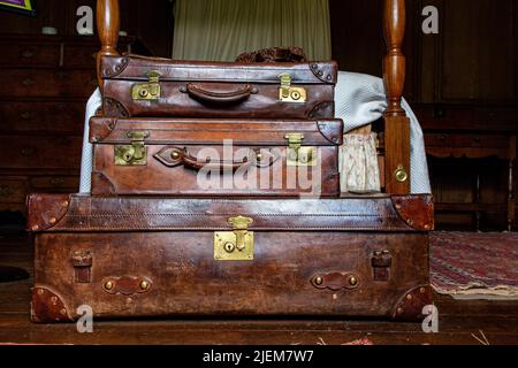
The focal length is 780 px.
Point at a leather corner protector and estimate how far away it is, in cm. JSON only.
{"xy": [46, 211], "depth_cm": 149.9}
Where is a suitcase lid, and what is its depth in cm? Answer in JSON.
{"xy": [225, 212], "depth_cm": 152.3}
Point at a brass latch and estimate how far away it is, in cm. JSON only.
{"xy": [235, 242], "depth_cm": 151.5}
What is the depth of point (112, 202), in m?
1.51
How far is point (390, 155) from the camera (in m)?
1.83
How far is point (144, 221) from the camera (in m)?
1.51
